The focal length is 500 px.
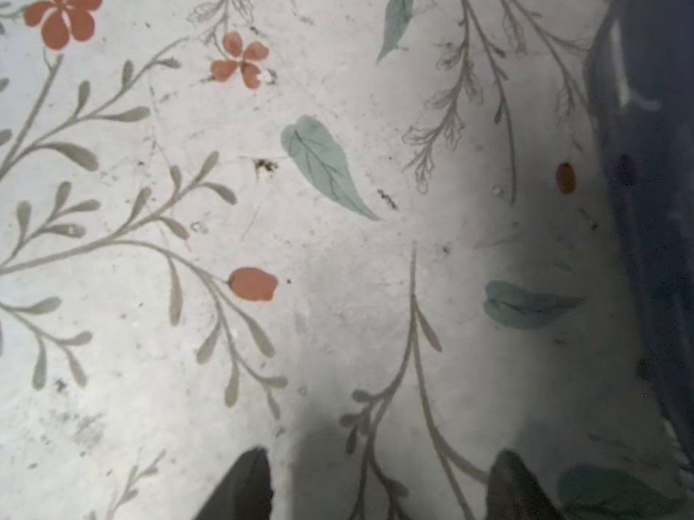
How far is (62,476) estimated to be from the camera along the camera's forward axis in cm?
11.4

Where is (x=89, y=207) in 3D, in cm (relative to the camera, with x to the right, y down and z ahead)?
(-5.9, -1.2, 12.0)

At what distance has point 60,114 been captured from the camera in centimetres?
12.2

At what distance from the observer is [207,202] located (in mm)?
121

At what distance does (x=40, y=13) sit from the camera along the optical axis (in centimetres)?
12.4

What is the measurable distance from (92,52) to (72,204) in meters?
0.036

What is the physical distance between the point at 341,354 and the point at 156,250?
0.048 meters

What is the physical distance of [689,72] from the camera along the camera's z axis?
0.066 metres

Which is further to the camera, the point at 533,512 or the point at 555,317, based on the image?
the point at 555,317

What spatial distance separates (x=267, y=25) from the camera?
126mm

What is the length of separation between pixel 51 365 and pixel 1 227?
32 millimetres

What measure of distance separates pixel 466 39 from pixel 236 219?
0.246 feet

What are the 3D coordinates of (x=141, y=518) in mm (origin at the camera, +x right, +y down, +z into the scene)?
(-42, 49, 114)

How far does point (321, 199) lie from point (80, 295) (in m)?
0.057

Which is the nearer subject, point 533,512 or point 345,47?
point 533,512

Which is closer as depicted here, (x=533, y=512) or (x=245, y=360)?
(x=533, y=512)

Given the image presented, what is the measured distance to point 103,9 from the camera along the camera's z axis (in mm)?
125

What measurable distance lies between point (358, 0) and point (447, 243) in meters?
0.065

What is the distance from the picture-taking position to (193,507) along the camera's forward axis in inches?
4.50

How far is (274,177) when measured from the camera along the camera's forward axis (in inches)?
4.80

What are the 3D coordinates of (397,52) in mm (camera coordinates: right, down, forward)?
(13, -52, 127)
